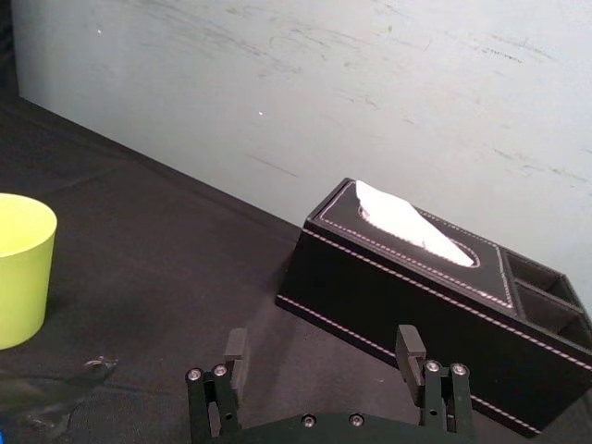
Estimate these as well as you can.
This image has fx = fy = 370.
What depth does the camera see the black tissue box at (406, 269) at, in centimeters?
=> 27.3
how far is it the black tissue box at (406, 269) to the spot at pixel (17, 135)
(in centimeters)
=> 48.6
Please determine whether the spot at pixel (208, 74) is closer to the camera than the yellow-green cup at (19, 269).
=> nope
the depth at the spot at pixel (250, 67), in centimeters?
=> 67.9
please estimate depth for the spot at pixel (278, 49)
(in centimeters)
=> 64.7
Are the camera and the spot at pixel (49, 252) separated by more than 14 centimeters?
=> yep
